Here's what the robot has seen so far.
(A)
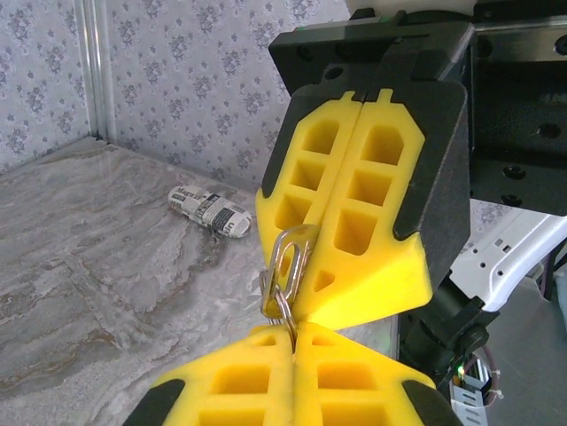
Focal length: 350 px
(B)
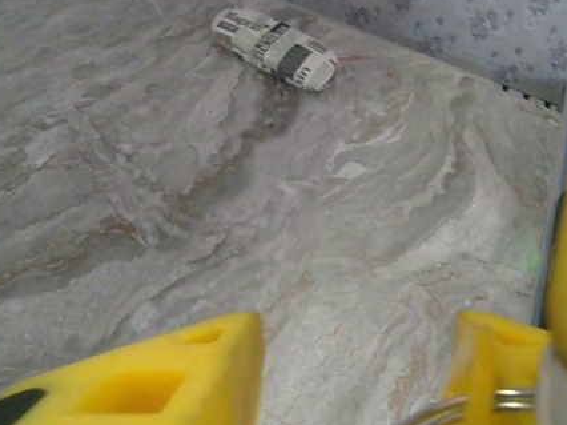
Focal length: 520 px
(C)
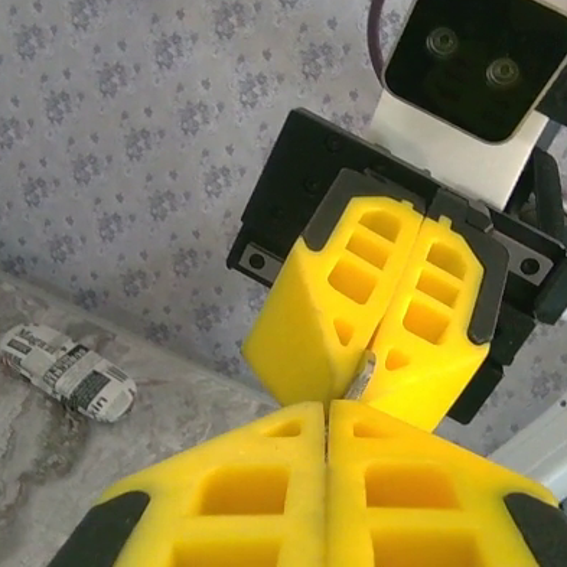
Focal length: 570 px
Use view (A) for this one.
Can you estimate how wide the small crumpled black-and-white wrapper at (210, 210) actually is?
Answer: 0.063 m
